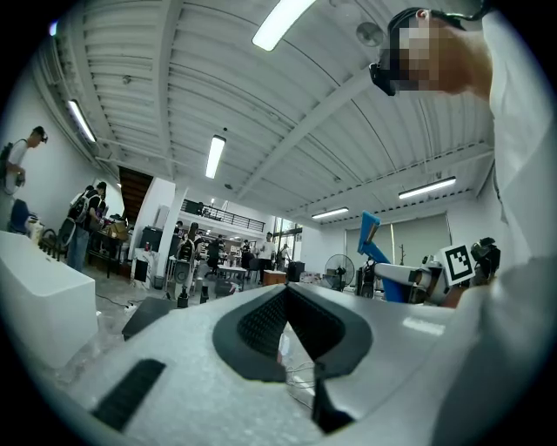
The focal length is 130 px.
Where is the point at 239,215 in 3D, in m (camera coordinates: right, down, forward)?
(-1.792, -0.250, 5.436)

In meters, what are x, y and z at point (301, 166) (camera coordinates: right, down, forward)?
(0.380, -1.057, 2.414)

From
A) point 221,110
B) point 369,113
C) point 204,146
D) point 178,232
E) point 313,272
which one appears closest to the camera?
point 369,113

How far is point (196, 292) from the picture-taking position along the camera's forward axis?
104.17 inches

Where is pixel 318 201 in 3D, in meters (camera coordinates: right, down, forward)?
(1.036, -0.568, 3.661)

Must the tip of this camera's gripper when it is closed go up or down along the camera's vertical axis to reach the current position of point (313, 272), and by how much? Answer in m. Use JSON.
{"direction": "down", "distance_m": 2.037}

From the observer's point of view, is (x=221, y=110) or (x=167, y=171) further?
(x=167, y=171)

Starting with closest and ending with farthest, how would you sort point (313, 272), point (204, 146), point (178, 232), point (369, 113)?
1. point (369, 113)
2. point (204, 146)
3. point (178, 232)
4. point (313, 272)

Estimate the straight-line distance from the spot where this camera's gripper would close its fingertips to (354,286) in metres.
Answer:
5.300

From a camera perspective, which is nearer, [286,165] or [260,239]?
[286,165]

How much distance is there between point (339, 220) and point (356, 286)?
249.6 centimetres

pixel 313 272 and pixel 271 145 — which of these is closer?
pixel 271 145

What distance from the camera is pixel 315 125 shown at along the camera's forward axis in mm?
1346

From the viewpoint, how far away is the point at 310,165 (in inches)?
92.26

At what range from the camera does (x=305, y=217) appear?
16.299ft

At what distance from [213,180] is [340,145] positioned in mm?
3126

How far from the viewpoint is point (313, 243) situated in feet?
17.652

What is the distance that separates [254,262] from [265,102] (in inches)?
162.08

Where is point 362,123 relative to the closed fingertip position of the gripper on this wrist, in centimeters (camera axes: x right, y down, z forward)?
(105.1, -134.7, 121.7)

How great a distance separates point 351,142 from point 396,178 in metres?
1.249

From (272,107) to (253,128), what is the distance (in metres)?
0.461

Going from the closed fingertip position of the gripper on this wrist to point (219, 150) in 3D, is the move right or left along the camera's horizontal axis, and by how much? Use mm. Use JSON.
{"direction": "left", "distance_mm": 945}

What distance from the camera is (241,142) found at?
1.964 m

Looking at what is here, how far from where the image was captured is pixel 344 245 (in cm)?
464.7

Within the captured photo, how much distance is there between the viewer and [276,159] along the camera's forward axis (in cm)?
204.4

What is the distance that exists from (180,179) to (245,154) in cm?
217.1

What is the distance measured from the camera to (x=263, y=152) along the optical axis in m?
2.170
